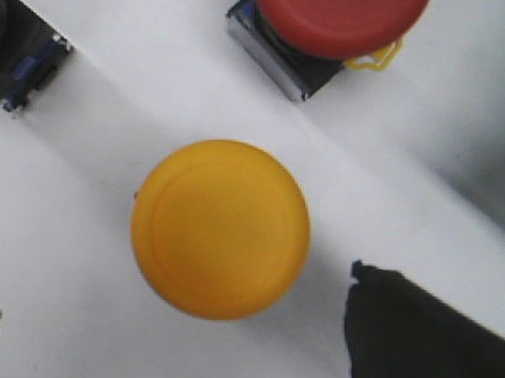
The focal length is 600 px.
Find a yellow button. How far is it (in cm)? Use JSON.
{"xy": [220, 227], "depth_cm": 12.7}
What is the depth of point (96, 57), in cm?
20.3
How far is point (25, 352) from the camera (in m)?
0.203
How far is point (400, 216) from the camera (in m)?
0.196
